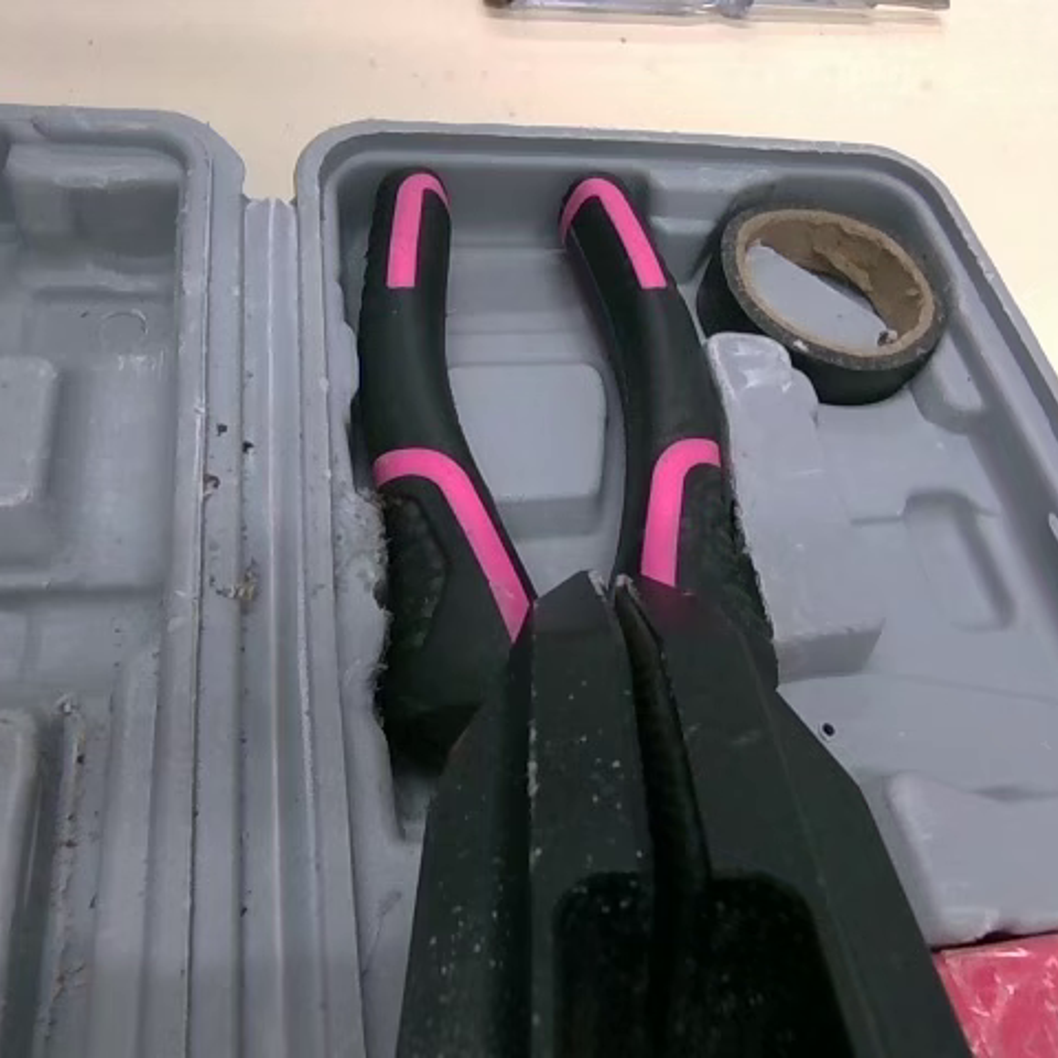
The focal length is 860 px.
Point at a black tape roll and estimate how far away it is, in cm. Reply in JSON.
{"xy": [832, 243], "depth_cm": 16.1}
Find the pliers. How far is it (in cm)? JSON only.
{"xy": [660, 876], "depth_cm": 5.9}
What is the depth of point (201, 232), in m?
0.12
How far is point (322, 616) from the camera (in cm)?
10.3
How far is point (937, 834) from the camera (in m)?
0.10
